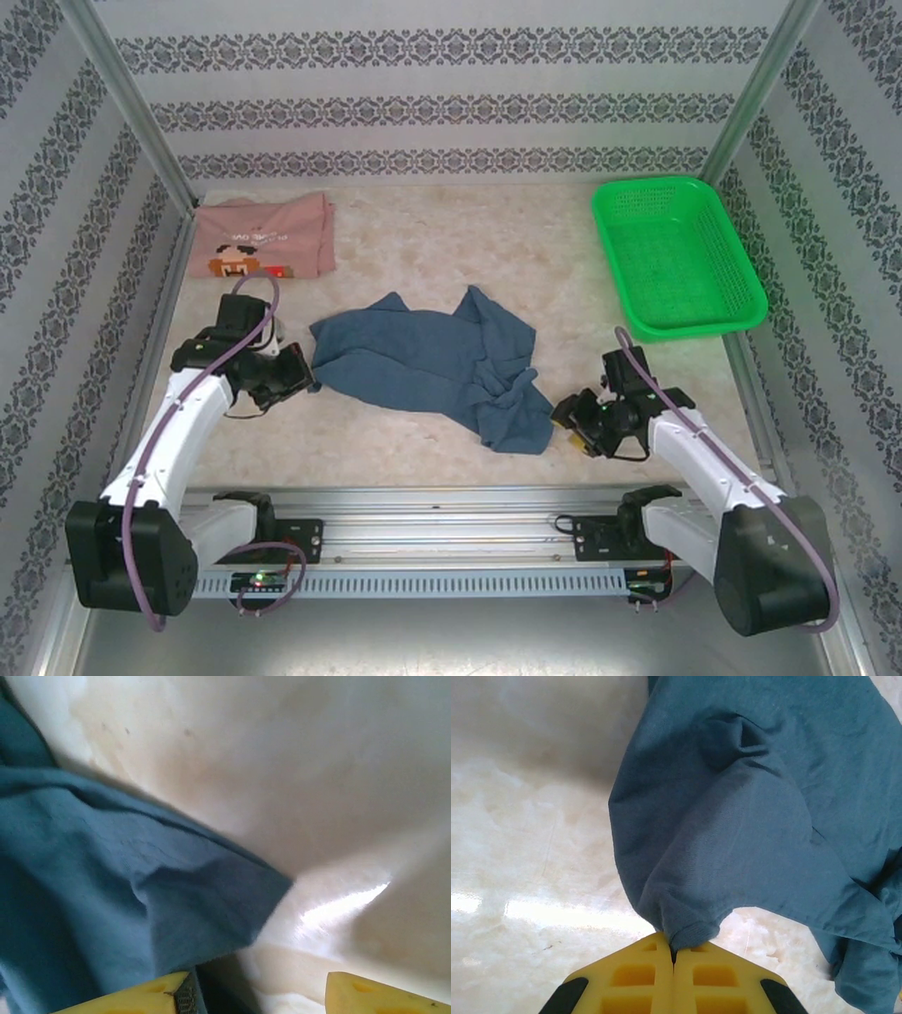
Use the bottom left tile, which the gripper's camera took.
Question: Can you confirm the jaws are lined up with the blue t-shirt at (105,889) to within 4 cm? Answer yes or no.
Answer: no

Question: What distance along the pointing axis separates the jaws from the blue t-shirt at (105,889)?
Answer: Approximately 4.5 cm.

